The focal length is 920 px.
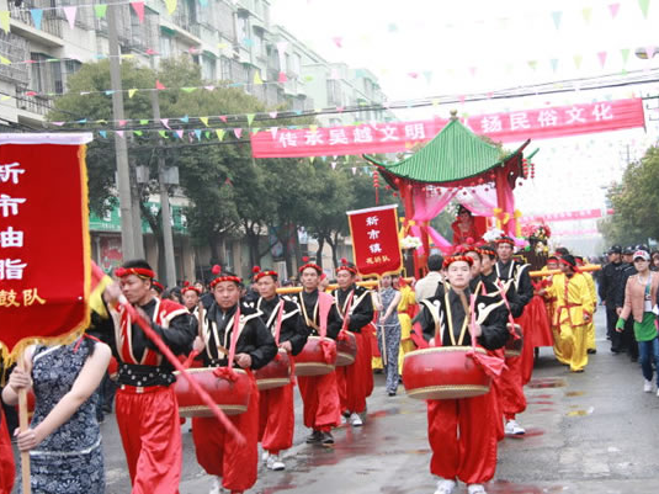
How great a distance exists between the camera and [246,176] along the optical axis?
96.7 ft

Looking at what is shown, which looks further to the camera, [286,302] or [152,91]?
[152,91]

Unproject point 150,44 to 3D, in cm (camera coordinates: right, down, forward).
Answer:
(-669, -757, 3461)

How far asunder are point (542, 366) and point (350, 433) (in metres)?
6.10

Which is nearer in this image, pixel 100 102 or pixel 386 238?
pixel 386 238

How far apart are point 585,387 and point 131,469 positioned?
25.5ft

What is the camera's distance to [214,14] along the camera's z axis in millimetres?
41983

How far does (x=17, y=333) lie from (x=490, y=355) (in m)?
4.11

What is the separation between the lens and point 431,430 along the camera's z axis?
6853 millimetres

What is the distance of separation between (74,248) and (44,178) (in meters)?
0.36

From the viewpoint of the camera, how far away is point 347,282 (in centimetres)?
1091

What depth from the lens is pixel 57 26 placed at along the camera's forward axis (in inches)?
1137

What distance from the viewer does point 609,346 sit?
17.7 meters

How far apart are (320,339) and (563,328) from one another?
6.15 meters

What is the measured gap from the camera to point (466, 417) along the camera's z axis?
269 inches

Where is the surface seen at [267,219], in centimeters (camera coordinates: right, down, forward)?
(-222, -98, 3335)

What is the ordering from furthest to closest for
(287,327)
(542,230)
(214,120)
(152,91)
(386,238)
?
(214,120)
(152,91)
(542,230)
(386,238)
(287,327)

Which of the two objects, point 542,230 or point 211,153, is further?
point 211,153

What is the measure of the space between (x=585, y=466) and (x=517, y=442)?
1.28 m

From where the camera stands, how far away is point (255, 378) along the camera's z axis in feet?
26.4

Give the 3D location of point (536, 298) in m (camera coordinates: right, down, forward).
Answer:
(3.27, 0.82, 14.57)

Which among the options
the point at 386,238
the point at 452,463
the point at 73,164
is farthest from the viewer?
the point at 386,238

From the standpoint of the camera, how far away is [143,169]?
72.0 feet
